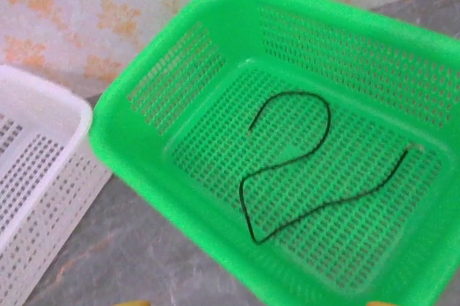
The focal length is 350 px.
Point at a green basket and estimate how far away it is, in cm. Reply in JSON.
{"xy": [404, 86], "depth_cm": 34.2}
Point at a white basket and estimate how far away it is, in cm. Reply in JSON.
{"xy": [20, 164], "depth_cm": 50.5}
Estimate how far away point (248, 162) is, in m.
0.40
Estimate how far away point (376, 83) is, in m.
0.36
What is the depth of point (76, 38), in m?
0.45
